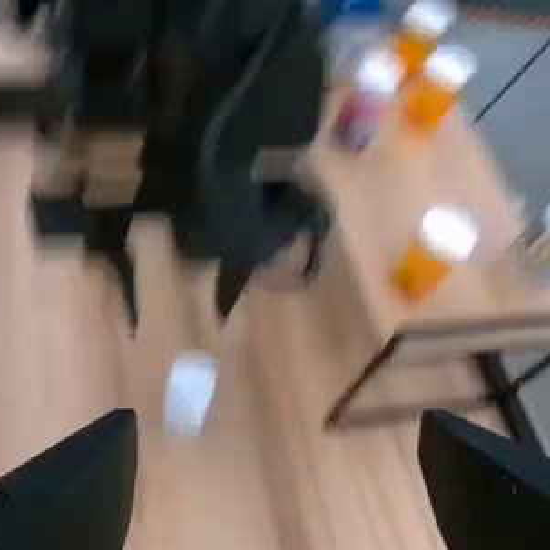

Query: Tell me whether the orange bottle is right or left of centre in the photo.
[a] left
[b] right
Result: b
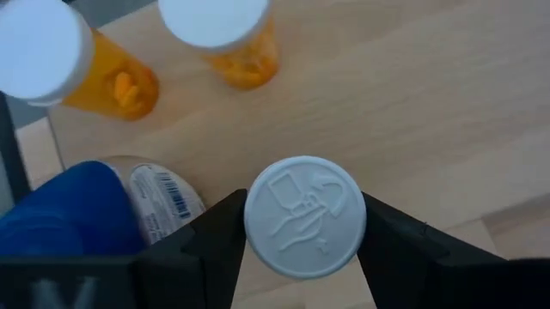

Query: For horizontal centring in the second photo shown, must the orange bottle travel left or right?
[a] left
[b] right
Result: b
